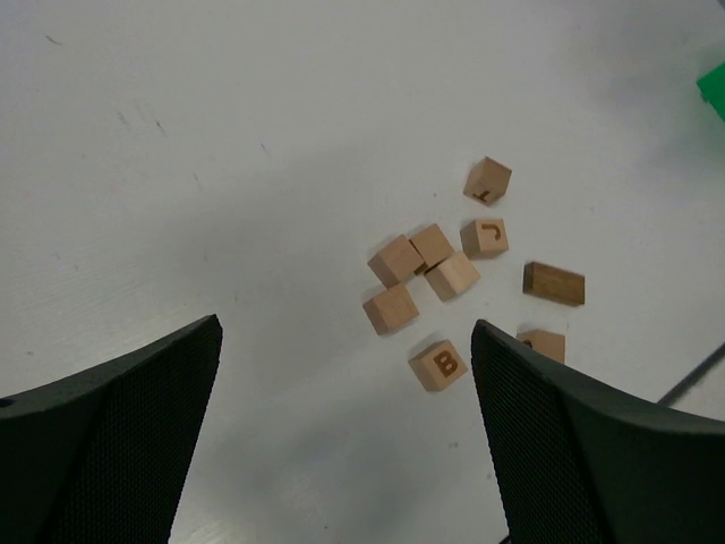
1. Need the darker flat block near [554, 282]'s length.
2.5 inches
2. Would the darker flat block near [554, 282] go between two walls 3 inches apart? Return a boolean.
True
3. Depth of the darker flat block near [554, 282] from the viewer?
16.4 inches
